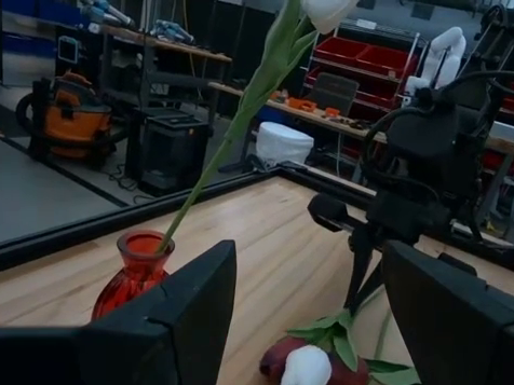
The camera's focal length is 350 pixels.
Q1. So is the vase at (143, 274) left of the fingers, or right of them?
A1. left

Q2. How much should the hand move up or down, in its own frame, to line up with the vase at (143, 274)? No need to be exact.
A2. down: 7 cm

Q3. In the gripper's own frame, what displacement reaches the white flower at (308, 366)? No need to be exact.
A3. right: 1 cm, down: 16 cm and forward: 12 cm

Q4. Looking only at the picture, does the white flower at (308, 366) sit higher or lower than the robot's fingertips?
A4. lower

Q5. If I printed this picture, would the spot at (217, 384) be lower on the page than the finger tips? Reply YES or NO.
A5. YES

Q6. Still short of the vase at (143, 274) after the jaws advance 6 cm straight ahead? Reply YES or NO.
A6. YES

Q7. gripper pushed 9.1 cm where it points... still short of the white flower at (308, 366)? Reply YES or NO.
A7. YES

